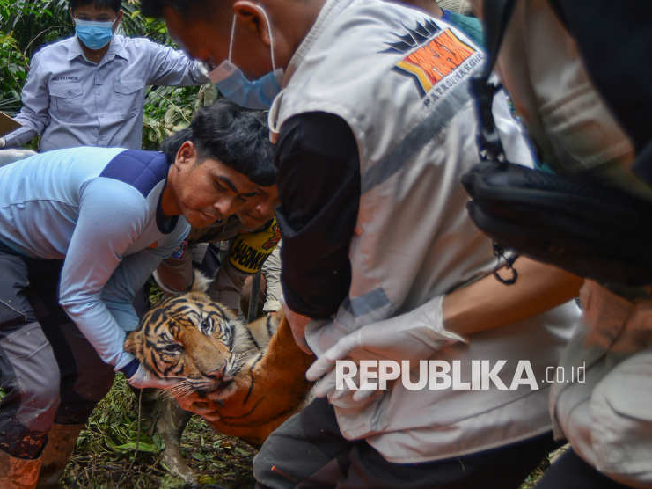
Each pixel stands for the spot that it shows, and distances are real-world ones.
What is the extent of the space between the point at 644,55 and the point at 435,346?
35.6 inches

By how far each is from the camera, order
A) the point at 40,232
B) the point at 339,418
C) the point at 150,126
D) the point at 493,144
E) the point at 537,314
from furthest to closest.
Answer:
the point at 150,126 → the point at 40,232 → the point at 339,418 → the point at 537,314 → the point at 493,144

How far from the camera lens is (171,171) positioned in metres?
2.92

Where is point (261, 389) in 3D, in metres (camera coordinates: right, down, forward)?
(-0.39, 0.87, 3.26)

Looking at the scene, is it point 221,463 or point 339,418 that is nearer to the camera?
point 339,418

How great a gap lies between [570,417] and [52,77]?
5.00 metres

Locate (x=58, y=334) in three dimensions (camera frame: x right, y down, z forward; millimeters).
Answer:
(-1604, 541, 3233)

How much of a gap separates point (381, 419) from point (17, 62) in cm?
832

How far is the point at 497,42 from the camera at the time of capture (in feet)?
3.04

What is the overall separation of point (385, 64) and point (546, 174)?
58 cm

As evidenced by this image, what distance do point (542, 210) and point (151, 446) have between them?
3.61 m

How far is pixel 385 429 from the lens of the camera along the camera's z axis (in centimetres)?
156

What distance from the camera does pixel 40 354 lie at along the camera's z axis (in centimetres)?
278

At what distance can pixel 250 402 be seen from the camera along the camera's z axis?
330 cm

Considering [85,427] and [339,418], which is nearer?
[339,418]

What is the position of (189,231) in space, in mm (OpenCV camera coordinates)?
(-904, -85, 3588)

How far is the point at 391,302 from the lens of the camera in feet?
4.88

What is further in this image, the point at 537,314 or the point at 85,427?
the point at 85,427

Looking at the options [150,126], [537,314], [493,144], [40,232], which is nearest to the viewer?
[493,144]

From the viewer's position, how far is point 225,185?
9.20ft

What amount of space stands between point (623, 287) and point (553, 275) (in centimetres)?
18

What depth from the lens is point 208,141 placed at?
2.83m

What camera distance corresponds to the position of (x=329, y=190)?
136 centimetres
